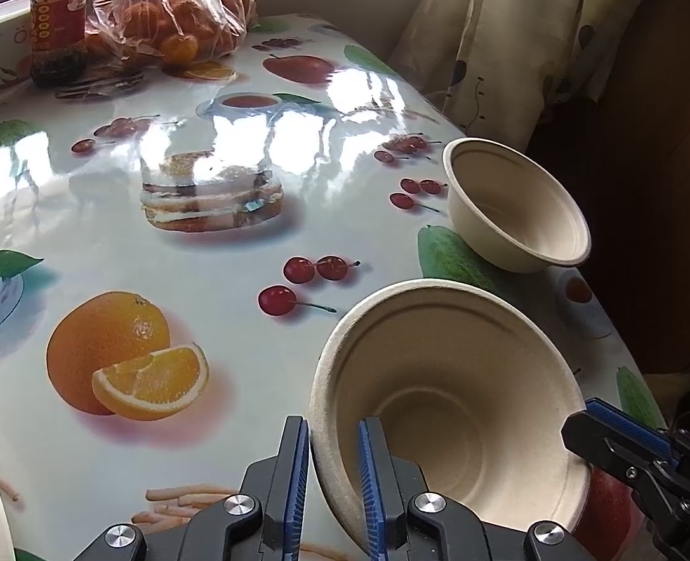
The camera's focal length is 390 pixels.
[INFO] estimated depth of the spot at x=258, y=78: 37cm.
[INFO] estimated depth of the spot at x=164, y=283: 19cm.
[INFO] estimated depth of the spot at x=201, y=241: 21cm.
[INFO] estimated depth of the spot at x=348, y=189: 28cm.
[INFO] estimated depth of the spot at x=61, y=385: 14cm.
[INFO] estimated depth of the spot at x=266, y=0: 53cm.
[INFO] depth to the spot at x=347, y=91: 39cm.
